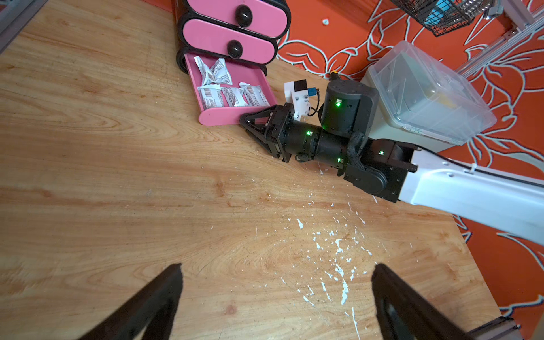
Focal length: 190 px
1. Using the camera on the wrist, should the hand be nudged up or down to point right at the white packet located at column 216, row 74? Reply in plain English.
Up.
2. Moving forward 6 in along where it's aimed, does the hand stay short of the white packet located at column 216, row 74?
yes
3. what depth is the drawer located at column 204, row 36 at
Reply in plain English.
About 13.5 in from the camera.
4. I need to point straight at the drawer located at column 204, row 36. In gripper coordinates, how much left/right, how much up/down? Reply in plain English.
Move 4.9 in to the left and 5.0 in up.
